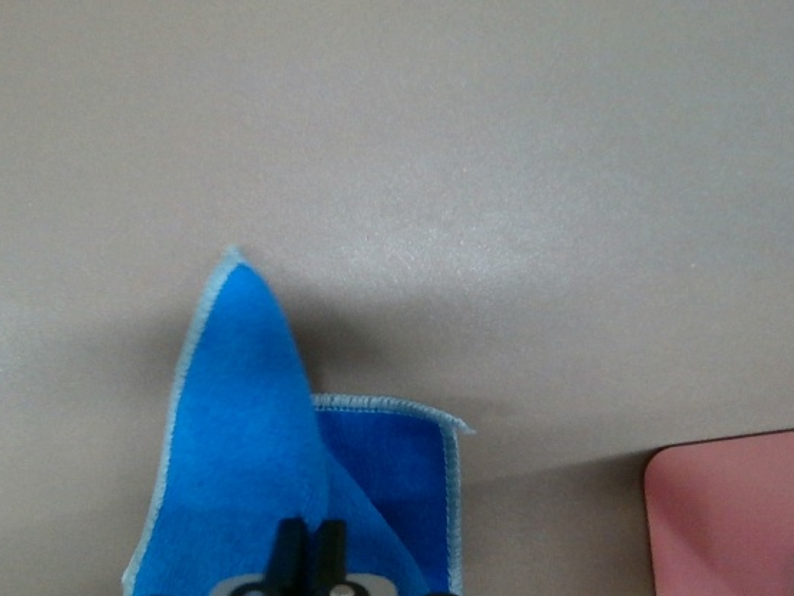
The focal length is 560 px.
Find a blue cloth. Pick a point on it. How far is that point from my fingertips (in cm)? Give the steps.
Where the fingertips would meet: at (313, 548), depth: about 16.4 cm
Blue cloth: at (258, 452), depth: about 18.3 cm
Ahead = object depth - fingertip depth = 18.3 - 16.4 = 1.9 cm
Right of the fingertips: about -1.9 cm
Down from the fingertips: about -2.5 cm
Total distance = sqrt(ahead^2 + right^2 + down^2) = sqrt(1.9^2 + (-1.9)^2 + (-2.5)^2) = 3.7 cm
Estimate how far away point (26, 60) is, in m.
0.213
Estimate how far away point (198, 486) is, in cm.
19.2
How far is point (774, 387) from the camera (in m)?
0.209
